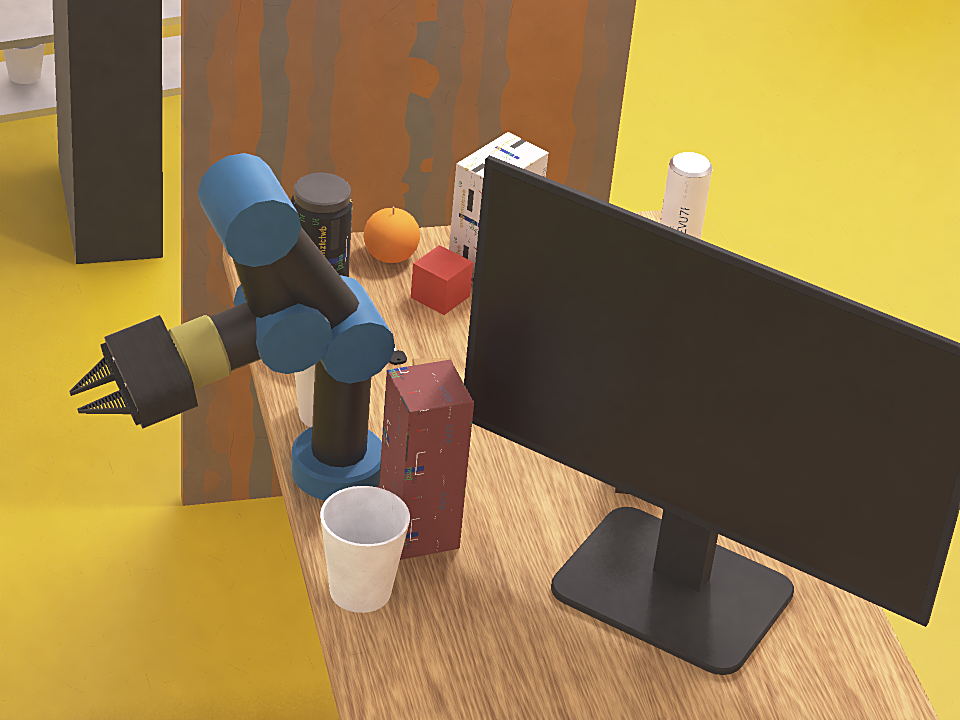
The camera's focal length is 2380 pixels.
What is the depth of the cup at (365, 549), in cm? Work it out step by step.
True span: about 12.9 cm
Opposite edges: (365, 486), (365, 612)
Apparent span = 612 - 486 = 126 px
Distance = focal length * true span / apparent span = 2380 * 12.9 / 126 = 243.7 cm
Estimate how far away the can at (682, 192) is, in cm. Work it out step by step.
True span: about 5.1 cm
Opposite edges: (665, 190), (707, 197)
Apparent span = sqrt((707 - 665)^2 + (197 - 190)^2) = 43 px
Distance = focal length * true span / apparent span = 2380 * 5.1 / 43 = 282.3 cm
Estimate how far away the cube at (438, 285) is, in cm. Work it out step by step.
True span: about 7.2 cm
Opposite edges: (428, 306), (454, 253)
Apparent span = sqrt((454 - 428)^2 + (306 - 253)^2) = 59 px
Distance = focal length * true span / apparent span = 2380 * 7.2 / 59 = 290.4 cm
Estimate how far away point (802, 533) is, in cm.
235.1
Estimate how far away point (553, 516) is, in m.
2.573
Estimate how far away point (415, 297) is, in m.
2.855
